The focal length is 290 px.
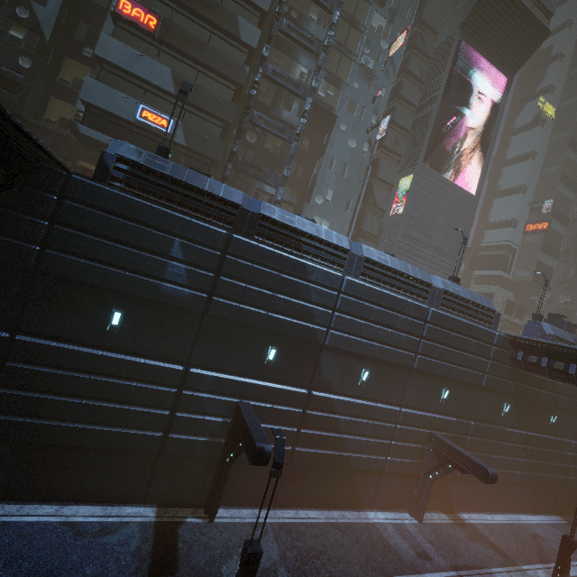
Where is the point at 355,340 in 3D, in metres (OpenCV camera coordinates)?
(3.48, 2.68, 14.94)

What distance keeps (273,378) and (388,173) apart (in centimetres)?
2739

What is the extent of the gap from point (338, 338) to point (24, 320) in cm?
1273

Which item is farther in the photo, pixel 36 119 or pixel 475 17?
pixel 475 17

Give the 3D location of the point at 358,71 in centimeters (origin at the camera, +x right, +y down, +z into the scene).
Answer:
(679, -2107, 2803)

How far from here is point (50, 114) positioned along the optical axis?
65.7ft

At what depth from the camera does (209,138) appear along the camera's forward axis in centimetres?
2086

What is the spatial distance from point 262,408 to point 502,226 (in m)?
54.7

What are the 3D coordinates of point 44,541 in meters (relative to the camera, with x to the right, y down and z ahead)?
(-7.99, 8.29, 9.45)

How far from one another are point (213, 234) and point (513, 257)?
5480cm

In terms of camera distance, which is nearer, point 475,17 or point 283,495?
point 283,495

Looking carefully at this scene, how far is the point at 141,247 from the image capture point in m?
11.2

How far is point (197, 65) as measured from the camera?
20.6m

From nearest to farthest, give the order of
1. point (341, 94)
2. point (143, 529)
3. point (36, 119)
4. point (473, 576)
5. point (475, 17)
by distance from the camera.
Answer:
1. point (143, 529)
2. point (473, 576)
3. point (36, 119)
4. point (341, 94)
5. point (475, 17)

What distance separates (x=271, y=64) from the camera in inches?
992

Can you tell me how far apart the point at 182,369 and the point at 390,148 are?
31343 mm

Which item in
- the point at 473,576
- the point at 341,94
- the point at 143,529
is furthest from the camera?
the point at 341,94

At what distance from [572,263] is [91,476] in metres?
79.8

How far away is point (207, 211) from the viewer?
40.7 ft

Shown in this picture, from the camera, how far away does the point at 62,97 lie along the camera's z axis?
20141mm

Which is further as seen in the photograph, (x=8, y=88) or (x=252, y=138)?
(x=252, y=138)

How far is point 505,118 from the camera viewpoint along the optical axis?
54.8 meters

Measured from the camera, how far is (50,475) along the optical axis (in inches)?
426
